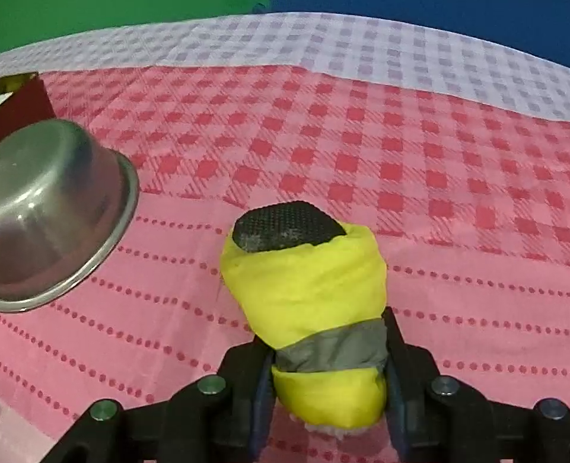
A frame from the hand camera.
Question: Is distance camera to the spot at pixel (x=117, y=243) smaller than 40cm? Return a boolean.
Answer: true

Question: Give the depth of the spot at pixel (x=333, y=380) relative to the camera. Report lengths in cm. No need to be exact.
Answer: 8cm

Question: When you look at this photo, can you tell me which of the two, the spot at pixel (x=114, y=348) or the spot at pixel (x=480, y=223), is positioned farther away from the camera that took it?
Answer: the spot at pixel (x=480, y=223)

